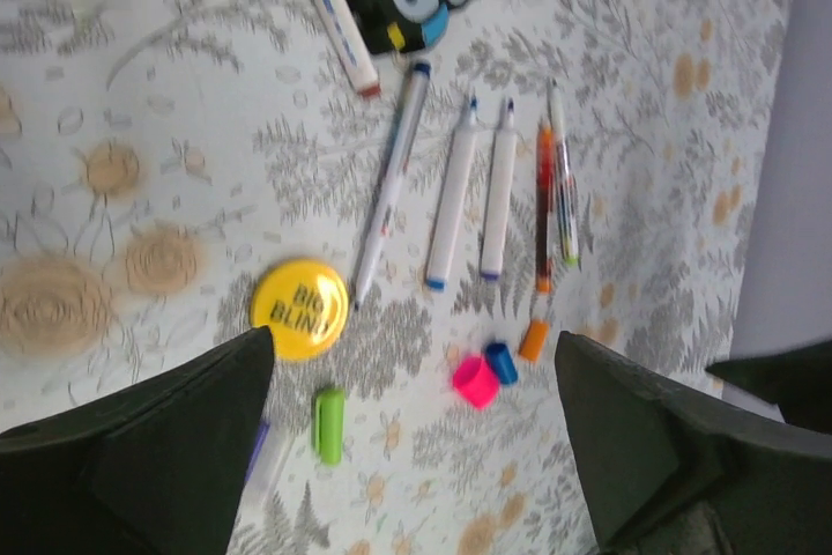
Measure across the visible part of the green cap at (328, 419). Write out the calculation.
Real size ~ 4.3 cm
Opposite edges: (328, 385), (328, 465)
Size in pixels = 465 - 385 = 80 px
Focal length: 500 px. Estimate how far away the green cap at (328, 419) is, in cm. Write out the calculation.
Distance = focal length * real size / size in pixels = 500 * 4.3 / 80 = 26.9 cm
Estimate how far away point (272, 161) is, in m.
0.222
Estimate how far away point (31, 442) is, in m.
0.067
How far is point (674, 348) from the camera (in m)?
0.547
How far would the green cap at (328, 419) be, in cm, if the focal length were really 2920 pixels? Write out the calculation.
Distance = focal length * real size / size in pixels = 2920 * 4.3 / 80 = 156.9 cm
